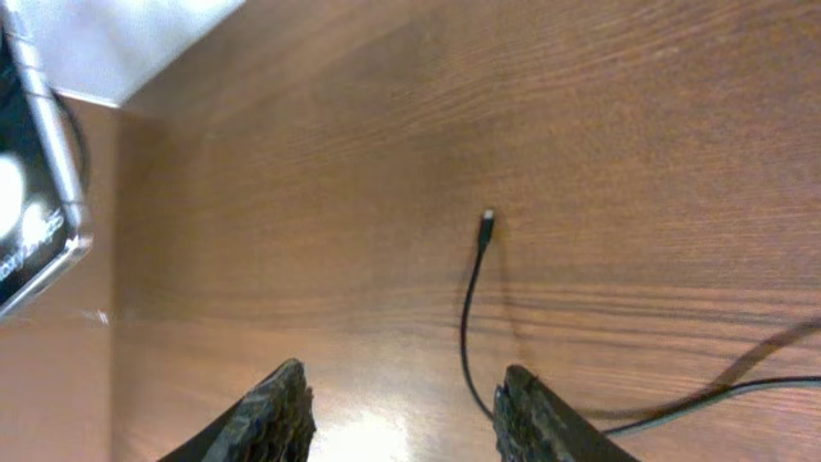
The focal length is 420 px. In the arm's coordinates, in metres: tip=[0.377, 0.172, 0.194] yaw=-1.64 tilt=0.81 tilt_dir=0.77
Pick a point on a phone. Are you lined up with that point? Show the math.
Phone: pixel (44, 209)
Going straight down, the gripper lands at: (612, 307)
Gap right in the image ≈ -0.147 m
Gap up in the image ≈ 0.046 m
Image right, in the arm's axes = (cos(yaw), sin(yaw)) = (cos(-1.64), sin(-1.64)) = (-0.069, -0.998)
Image up, in the arm's axes = (-sin(yaw), cos(yaw)) = (0.998, -0.069)
Move = gap right × image right + gap up × image up = -0.147 × (-0.069, -0.998) + 0.046 × (0.998, -0.069) = (0.056, 0.144) m
Target = tip + move = (0.377, 0.172) + (0.056, 0.144) = (0.433, 0.316) m
Distance to move = √(0.056² + 0.144²) = 0.155 m
Lined up (within 0.02 m)? 0.155 ≥ 0.02, so no
